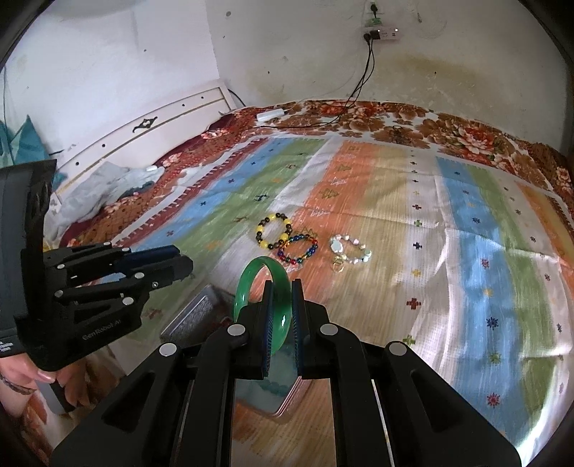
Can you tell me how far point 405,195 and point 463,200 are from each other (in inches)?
5.99

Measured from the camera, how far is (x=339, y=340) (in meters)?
0.07

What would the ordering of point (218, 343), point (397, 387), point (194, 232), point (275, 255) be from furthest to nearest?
point (194, 232) → point (275, 255) → point (218, 343) → point (397, 387)

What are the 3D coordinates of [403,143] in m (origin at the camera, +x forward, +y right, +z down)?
(0.649, 0.414, -0.322)

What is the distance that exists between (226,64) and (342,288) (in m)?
1.43

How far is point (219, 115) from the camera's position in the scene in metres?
1.13

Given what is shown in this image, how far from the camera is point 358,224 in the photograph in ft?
1.24

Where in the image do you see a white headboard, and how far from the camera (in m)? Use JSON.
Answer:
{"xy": [143, 125], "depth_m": 0.784}

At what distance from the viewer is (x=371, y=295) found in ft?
0.89

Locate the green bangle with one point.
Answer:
(251,276)

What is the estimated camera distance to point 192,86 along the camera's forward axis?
0.97m

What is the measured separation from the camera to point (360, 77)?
80.4 cm

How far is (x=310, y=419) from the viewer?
0.16 m

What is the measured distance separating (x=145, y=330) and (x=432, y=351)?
14.95 inches

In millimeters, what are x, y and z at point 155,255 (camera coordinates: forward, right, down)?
(157, -106, 17)

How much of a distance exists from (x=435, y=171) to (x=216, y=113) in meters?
1.16

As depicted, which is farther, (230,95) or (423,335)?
(230,95)

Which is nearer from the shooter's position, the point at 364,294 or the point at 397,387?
the point at 397,387

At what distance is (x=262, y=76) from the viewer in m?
1.02
